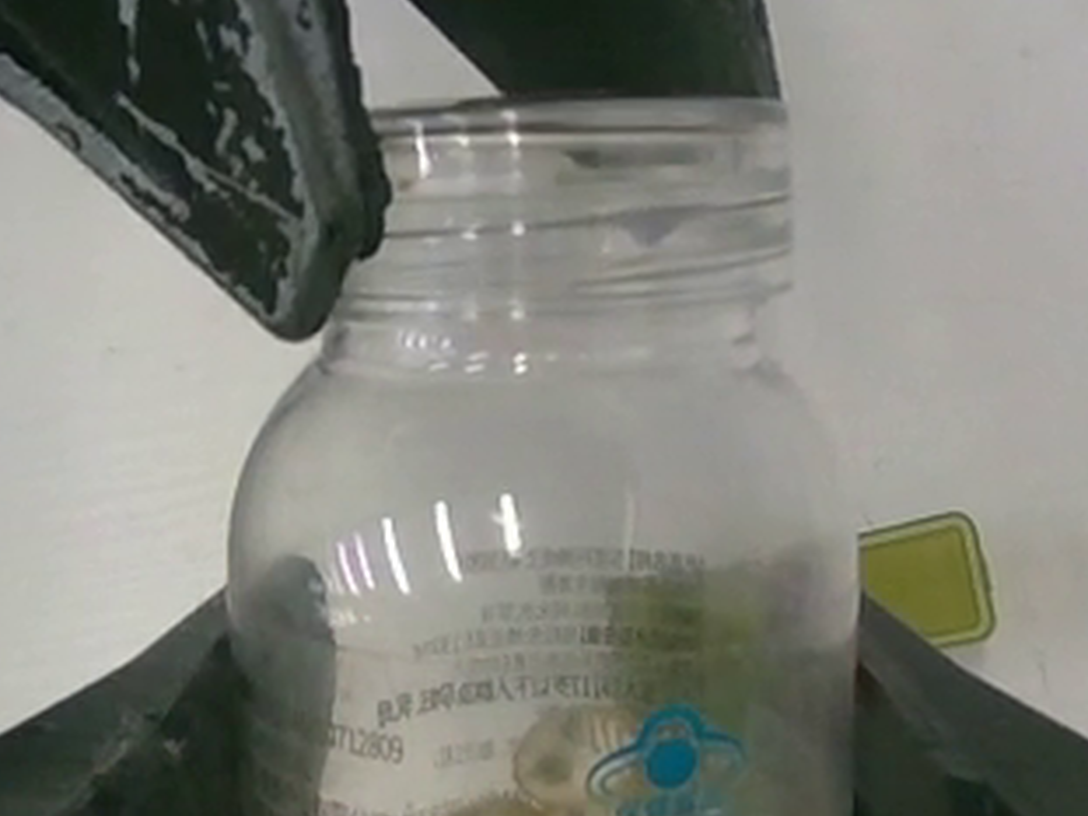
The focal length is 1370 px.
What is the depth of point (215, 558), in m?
0.346
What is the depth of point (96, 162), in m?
0.094
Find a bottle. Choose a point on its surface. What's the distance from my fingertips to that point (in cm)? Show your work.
Where the fingertips would meet: pixel (551, 588), depth ≈ 14.9 cm
Bottle: pixel (540, 593), depth ≈ 9.0 cm
Ahead = object depth - fingertip depth = 9.0 - 14.9 = -5.9 cm
Right of the fingertips ≈ 0.0 cm
Down from the fingertips ≈ -0.7 cm
Distance = √(ahead² + right² + down²) = √((-5.9)² + 0.0² + (-0.7)²) = 5.9 cm
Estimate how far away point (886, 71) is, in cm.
37.8
